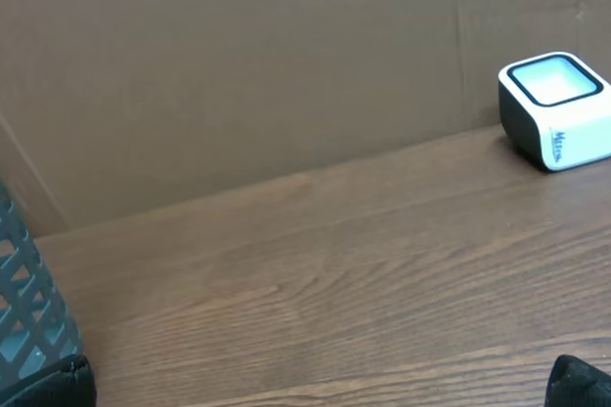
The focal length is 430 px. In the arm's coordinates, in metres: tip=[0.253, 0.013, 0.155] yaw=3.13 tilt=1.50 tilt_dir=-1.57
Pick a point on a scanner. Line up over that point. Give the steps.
Scanner: at (561, 110)
Spot straight below the gripper: below the picture
Offset right in the picture ~ 0.230 m
Offset up in the picture ~ 0.362 m
Picture right, in the arm's axes = (cos(yaw), sin(yaw)) = (cos(3.13), sin(3.13)) = (-1.000, 0.012)
Picture up, in the arm's axes = (-sin(yaw), cos(yaw)) = (-0.012, -1.000)
Move = offset right * picture right + offset up * picture up = 0.230 * (-1.000, 0.012) + 0.362 * (-0.012, -1.000) = (-0.234, -0.359) m
Target = tip + move = (0.253, 0.013) + (-0.234, -0.359) = (0.019, -0.346) m
Length of the move = sqrt((-0.234)**2 + (-0.359)**2) = 0.429 m
Lined up already (within 0.02 m)? 0.429 >= 0.02, so no
